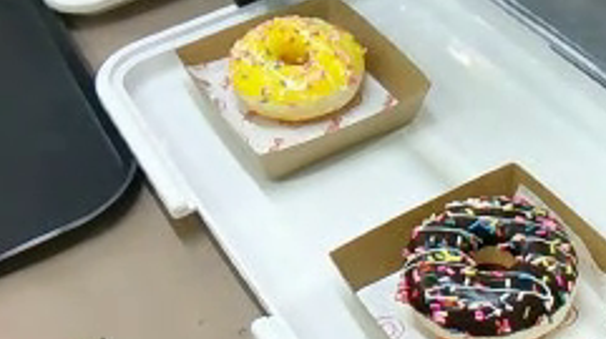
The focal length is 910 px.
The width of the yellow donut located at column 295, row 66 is 91 mm.
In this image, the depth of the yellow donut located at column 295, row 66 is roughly 609 mm.
